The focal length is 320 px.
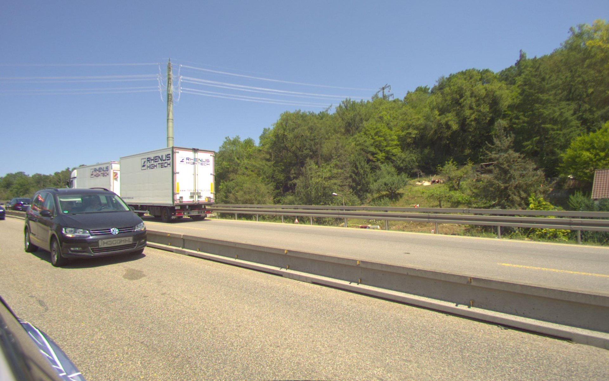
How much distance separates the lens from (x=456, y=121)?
6326 centimetres

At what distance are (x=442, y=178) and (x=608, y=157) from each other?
2727cm

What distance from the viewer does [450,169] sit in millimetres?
55451

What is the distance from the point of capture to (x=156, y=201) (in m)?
18.0

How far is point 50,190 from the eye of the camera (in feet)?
30.2

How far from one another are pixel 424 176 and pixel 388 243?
6399cm

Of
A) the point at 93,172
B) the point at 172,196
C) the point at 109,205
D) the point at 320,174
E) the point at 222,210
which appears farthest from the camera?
the point at 320,174

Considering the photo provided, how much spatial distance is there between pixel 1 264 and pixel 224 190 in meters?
11.1

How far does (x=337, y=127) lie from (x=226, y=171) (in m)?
58.3

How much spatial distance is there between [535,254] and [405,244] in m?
3.00

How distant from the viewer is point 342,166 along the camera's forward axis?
59959 millimetres

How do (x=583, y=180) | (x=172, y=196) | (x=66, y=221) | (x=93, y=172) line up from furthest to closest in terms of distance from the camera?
(x=583, y=180) → (x=93, y=172) → (x=172, y=196) → (x=66, y=221)

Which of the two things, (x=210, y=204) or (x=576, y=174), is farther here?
(x=576, y=174)

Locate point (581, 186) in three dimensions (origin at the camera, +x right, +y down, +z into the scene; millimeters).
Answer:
(36876, -395, 41481)

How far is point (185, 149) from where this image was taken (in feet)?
52.5

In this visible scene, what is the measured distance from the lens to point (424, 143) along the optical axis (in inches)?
2823

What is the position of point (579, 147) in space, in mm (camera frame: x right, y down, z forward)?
(35007, -5082, 39547)

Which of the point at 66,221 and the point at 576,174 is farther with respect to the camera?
the point at 576,174

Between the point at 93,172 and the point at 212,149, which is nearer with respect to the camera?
the point at 212,149

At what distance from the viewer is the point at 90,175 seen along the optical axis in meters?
24.9

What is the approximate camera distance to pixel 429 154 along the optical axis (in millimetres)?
67941

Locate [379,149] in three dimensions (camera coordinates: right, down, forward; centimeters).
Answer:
(1807, -886, 7187)

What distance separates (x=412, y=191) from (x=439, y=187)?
495cm
